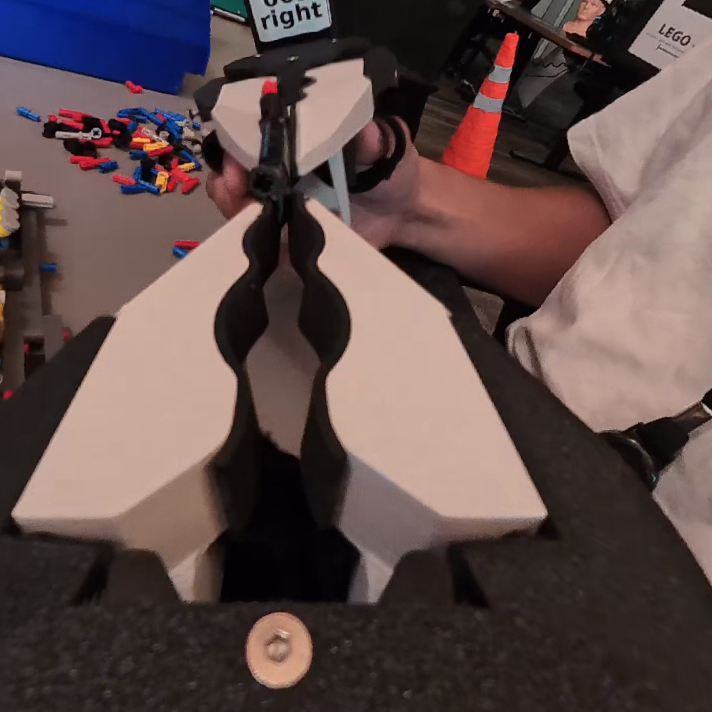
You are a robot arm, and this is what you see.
the spot at pixel <299, 414> camera range (cm)	27.2
distance the spot at pixel <590, 67> to the spot at pixel <299, 414> (cm)	351.7
the spot at pixel <590, 67> or the spot at pixel <584, 650> in front	spot at pixel <584, 650>
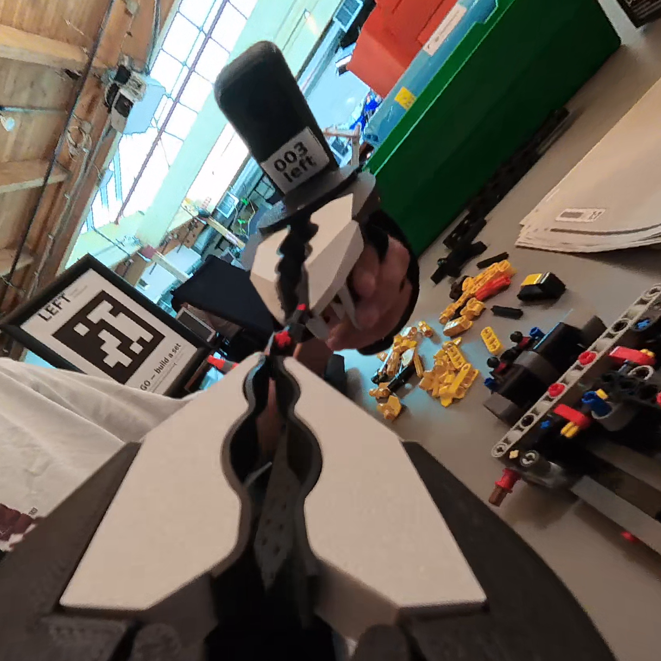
the spot at pixel <548, 218> camera range (cm)	35.8
distance the spot at pixel <25, 61> to the spot at pixel <85, 515> (cm)	481.1
the spot at pixel <591, 198> or the spot at pixel <85, 515> in front	spot at pixel <85, 515>
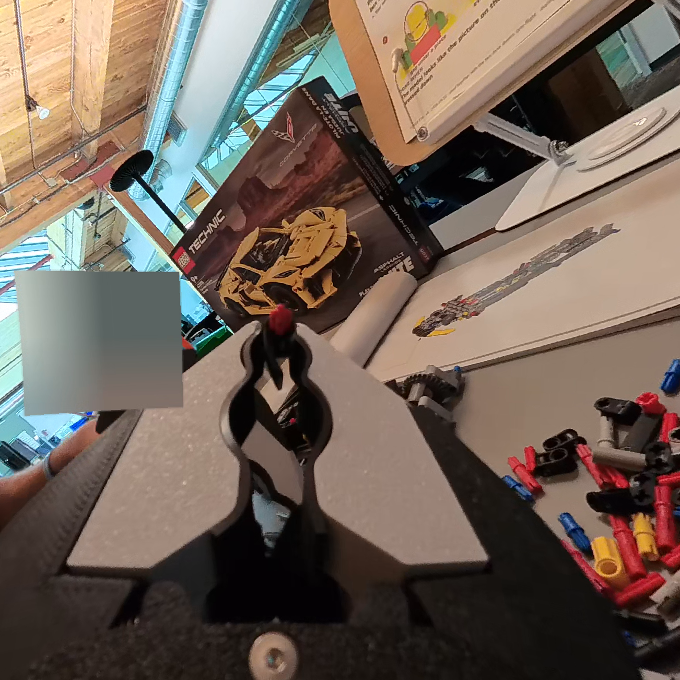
the spot at pixel <566, 3> camera range (cm)	33.9
distance the spot at pixel <366, 412> to the spot at pixel <24, 449> (cm)	482.8
the spot at pixel <366, 412> or the spot at pixel <24, 449> in front	spot at pixel <366, 412>
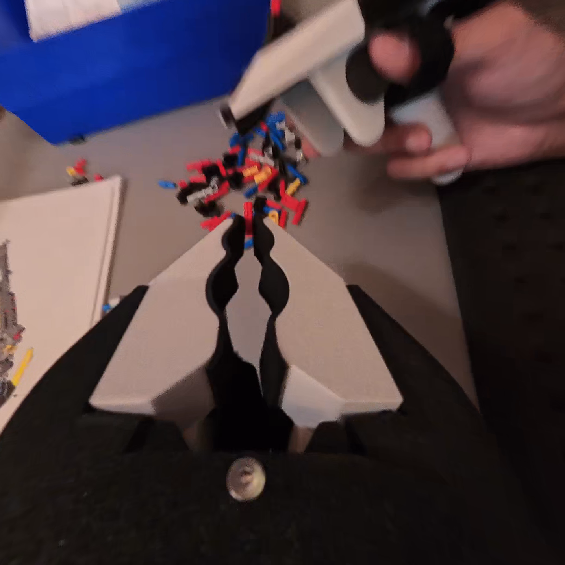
the spot at pixel <423, 64> camera range (cm)	14.2
distance the spot at pixel <385, 406> to the spot at pixel <557, 12> (cm)	191.6
the spot at pixel <385, 406> or the spot at pixel <46, 269> in front	spot at pixel <385, 406>
